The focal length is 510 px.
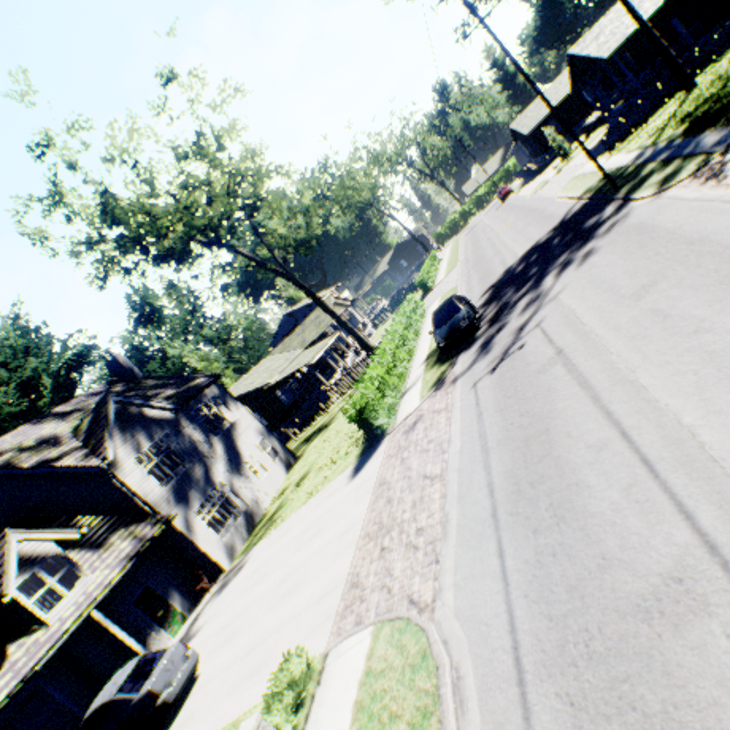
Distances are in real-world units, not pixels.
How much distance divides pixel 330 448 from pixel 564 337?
15744 mm

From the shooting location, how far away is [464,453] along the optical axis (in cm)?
1242

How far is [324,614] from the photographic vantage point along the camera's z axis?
11599 mm

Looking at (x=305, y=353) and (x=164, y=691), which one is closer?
(x=164, y=691)

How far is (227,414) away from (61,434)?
27.3ft

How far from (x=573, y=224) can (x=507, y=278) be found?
405 centimetres

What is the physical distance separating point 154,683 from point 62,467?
37.1 ft

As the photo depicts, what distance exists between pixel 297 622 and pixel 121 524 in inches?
507

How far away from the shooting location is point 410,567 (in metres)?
10.1

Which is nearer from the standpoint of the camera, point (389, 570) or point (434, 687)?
point (434, 687)

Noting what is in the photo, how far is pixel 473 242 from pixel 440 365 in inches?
1495

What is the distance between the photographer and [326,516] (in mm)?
17501

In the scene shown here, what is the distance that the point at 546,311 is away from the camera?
1603cm

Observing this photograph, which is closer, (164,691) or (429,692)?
(429,692)

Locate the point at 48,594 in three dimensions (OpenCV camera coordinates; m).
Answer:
(-10.39, 7.61, 17.91)

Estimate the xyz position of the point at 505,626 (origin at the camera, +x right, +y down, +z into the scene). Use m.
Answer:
(1.95, 3.58, 6.82)

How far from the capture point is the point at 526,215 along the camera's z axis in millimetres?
38860

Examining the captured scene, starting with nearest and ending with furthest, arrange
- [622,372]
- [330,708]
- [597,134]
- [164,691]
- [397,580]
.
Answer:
[330,708]
[622,372]
[397,580]
[164,691]
[597,134]

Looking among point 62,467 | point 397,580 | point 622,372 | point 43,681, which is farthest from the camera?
point 62,467

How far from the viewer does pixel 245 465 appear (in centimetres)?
2828

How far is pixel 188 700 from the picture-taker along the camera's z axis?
1419cm

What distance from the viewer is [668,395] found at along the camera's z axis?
7772 millimetres

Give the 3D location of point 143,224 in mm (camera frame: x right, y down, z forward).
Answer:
(-12797, -8244, 31057)
